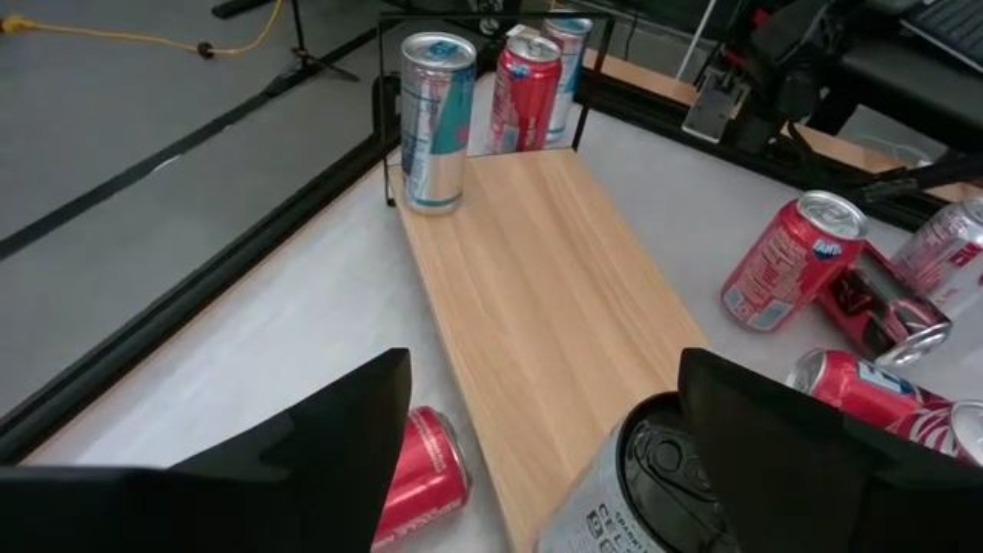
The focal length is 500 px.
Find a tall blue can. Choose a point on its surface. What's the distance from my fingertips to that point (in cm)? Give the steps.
Where the fingertips would meet: pixel (542, 368), depth ≈ 11.0 cm
Tall blue can: pixel (438, 114), depth ≈ 35.4 cm
Ahead = object depth - fingertip depth = 35.4 - 11.0 = 24.4 cm
Right of the fingertips ≈ -5.1 cm
Down from the fingertips ≈ -13.8 cm
Total distance = √(ahead² + right² + down²) = √(24.4² + (-5.1)² + (-13.8)²) = 28.5 cm
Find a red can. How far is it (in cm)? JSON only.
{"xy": [418, 467], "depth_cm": 27.4}
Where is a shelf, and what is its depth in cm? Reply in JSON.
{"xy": [553, 292], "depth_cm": 39.5}
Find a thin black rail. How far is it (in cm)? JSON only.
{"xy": [386, 140], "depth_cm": 53.7}
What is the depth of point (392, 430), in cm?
9.1
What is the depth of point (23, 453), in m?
0.30
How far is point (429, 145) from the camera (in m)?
0.37
